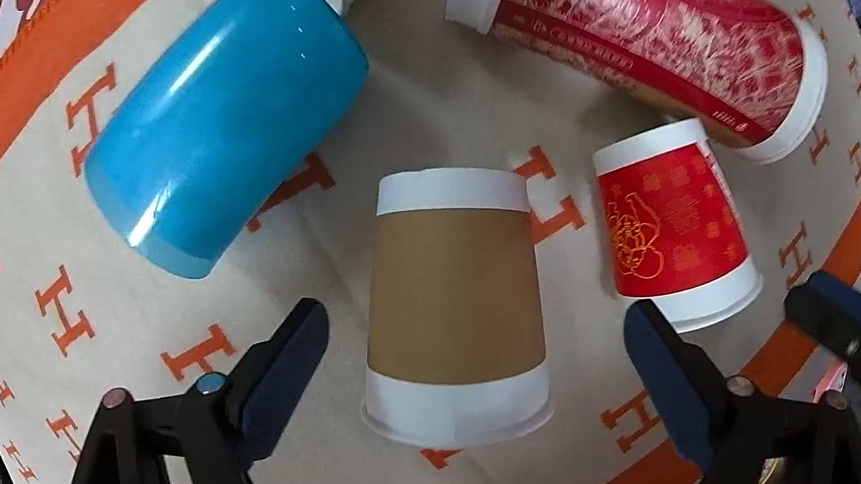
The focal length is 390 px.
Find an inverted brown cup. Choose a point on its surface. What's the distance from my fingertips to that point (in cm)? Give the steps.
Where the fingertips would meet: at (470, 299), depth ≈ 13.1 cm
Inverted brown cup: at (455, 307), depth ≈ 11.2 cm
Forward = object depth - fingertip depth = 11.2 - 13.1 = -1.9 cm
Right of the fingertips ≈ -0.4 cm
Down from the fingertips ≈ -0.2 cm
Total distance = √(forward² + right² + down²) = √((-1.9)² + (-0.4)² + (-0.2)²) = 2.0 cm
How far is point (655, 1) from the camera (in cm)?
11.8
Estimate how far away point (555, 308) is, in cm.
18.4
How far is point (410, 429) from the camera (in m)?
0.102
